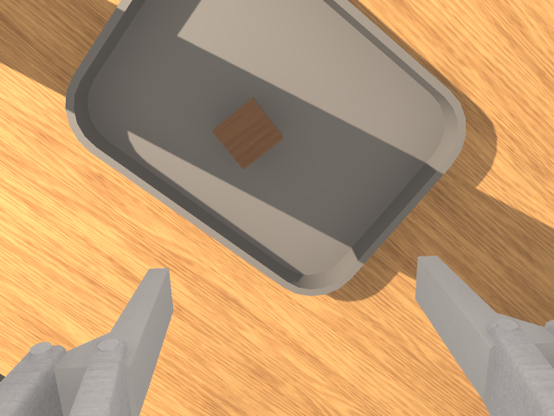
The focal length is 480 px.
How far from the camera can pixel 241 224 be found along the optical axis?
14.47 inches

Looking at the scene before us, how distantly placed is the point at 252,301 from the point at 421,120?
7.59 inches

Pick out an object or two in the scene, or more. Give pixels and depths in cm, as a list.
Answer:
- block (248, 133): 32.7 cm
- tray (312, 90): 34.0 cm

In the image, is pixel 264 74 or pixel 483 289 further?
pixel 483 289

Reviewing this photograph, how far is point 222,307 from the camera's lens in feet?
1.282

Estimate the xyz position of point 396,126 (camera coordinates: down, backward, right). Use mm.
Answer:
(-60, -349, 87)

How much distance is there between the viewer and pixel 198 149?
35.0cm

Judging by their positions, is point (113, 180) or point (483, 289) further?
point (483, 289)

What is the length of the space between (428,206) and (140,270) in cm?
23.1

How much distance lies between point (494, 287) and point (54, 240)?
1.161 ft

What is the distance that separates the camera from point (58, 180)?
35.7 cm

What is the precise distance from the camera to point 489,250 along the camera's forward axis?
382mm

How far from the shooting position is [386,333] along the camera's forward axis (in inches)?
15.81

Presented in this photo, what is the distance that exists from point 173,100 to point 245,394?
25.5 cm

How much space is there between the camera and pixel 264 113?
0.323 m

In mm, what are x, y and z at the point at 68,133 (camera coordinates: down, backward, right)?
(-54, -347, -151)

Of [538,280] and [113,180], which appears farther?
[538,280]

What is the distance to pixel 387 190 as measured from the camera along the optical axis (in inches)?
14.27
